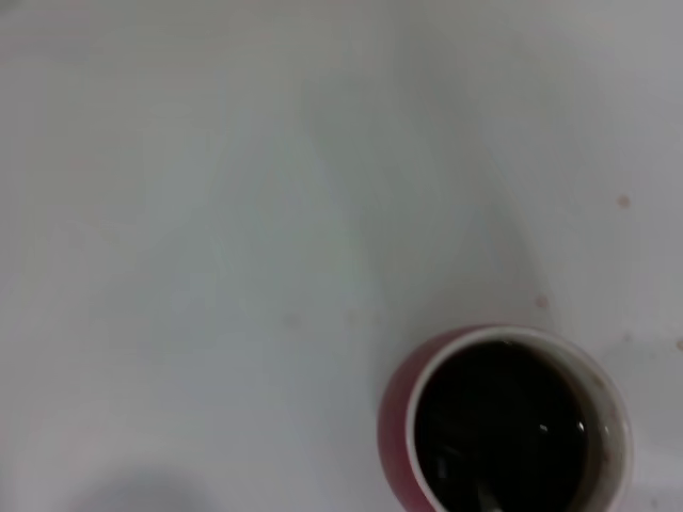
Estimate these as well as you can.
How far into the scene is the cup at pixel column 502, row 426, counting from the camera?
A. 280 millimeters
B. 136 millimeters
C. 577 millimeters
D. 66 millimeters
A
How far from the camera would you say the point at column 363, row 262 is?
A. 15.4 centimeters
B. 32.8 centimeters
B
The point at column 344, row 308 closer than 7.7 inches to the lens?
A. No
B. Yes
A
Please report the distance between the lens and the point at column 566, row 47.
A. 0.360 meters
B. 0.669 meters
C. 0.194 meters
A
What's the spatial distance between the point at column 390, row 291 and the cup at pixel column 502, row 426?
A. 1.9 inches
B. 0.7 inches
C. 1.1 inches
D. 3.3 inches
D
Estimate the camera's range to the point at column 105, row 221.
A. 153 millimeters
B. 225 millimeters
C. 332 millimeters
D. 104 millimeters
C
